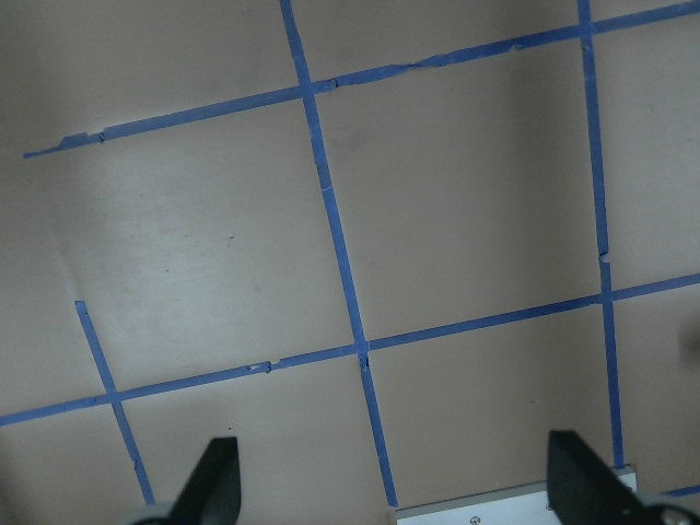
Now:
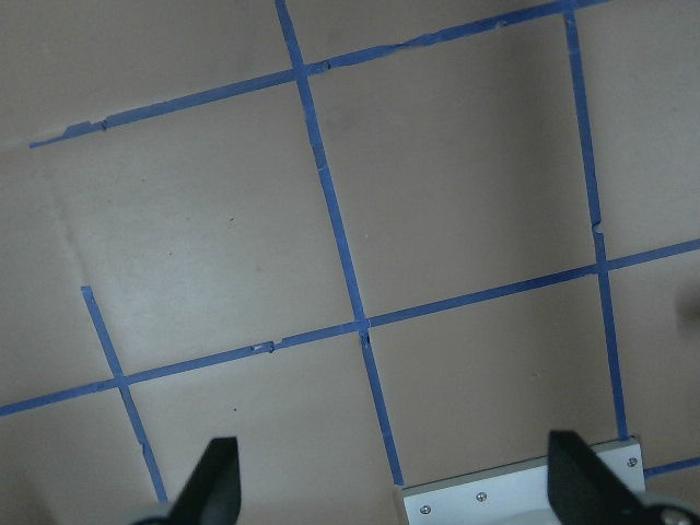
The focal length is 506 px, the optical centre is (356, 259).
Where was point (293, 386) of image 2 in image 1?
[289, 407]
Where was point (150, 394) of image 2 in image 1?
[143, 410]
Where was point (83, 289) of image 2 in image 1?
[77, 303]
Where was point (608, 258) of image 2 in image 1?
[613, 288]
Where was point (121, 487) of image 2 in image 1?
[112, 501]
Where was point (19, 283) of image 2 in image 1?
[10, 296]
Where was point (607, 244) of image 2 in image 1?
[613, 274]
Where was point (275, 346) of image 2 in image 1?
[272, 366]
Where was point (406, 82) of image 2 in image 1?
[416, 104]
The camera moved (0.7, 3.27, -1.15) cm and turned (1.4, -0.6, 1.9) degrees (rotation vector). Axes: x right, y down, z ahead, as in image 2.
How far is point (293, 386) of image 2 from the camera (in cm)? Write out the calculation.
Match in image 1: (289, 407)
Lens distortion: small
Without the rotation = (289, 407) rotated by (-1.4, 0.6, -1.9) degrees = (299, 422)
Disparity in y = 422 - 386 = 36 px
Pixels from centre = 422 - 259 = 163 px
Depth = (focal length * move down - pixels from centre * move ahead) / disparity = (506 * 3.27 - 163 * (-1.15)) / 36 = (1654.62 - (-187.45)) / 36 = 1842.07 / 36 = 51.2 cm
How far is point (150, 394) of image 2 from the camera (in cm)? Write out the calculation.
Match in image 1: (143, 410)
Lens distortion: small
Without the rotation = (143, 410) rotated by (-1.4, 0.6, -1.9) degrees = (153, 430)
Disparity in y = 430 - 394 = 36 px
Pixels from centre = 430 - 259 = 171 px
Depth = (focal length * move down - pixels from centre * move ahead) / disparity = (506 * 3.27 - 171 * (-1.15)) / 36 = (1654.62 - (-196.65)) / 36 = 1851.27 / 36 = 51.4 cm
